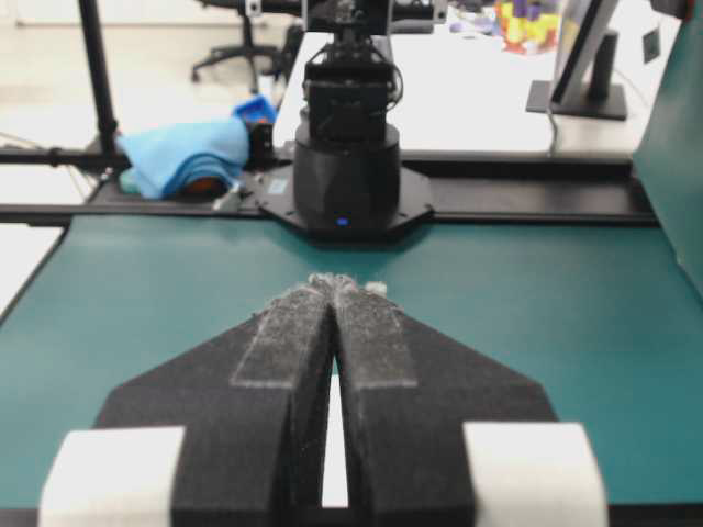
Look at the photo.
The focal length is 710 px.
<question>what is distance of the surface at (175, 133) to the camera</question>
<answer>Depth: 83.7 cm.</answer>
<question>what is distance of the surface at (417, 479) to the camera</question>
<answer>Depth: 7.6 cm.</answer>
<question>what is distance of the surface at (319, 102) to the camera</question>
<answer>Depth: 66.9 cm.</answer>
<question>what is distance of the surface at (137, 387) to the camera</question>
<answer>Depth: 8.8 cm.</answer>
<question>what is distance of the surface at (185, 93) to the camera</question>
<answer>Depth: 357.0 cm.</answer>
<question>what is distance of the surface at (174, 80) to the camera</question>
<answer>Depth: 375.4 cm.</answer>
